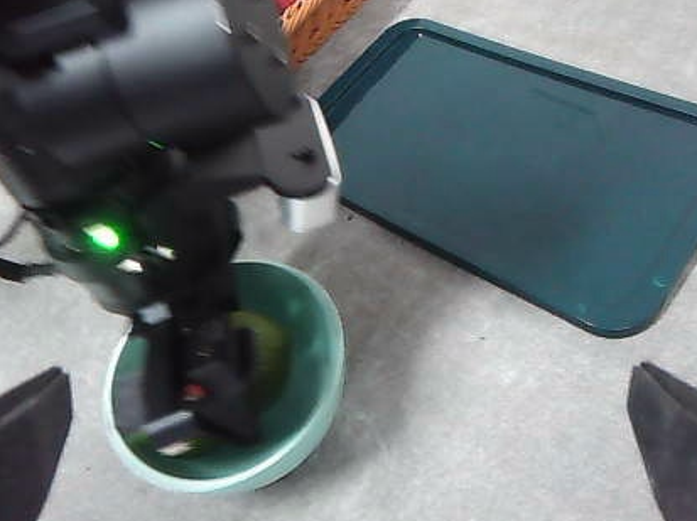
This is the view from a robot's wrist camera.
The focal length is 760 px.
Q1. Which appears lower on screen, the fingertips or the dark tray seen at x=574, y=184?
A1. the fingertips

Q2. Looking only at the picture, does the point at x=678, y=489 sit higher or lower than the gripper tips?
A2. lower

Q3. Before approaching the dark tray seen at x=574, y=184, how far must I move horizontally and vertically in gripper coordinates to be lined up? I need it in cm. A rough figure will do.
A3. 13 right / 8 down

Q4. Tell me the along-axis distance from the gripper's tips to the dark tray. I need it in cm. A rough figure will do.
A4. 32

